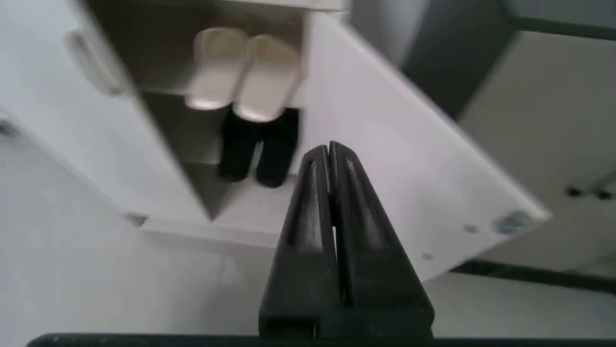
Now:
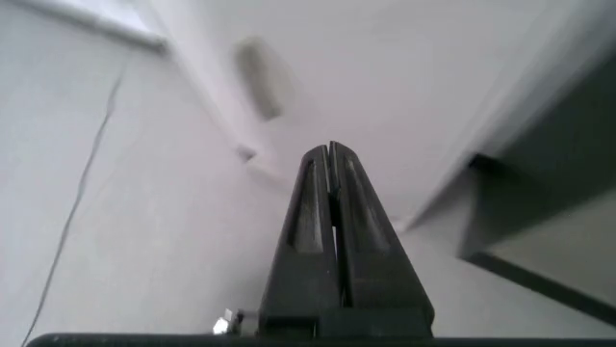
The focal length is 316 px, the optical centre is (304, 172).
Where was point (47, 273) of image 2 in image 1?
out of view
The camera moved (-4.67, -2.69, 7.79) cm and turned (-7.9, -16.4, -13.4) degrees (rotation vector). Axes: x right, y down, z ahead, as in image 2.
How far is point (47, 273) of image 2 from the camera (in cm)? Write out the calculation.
Match in image 1: out of view, so can't triangulate
Depth ~ 111.0 cm
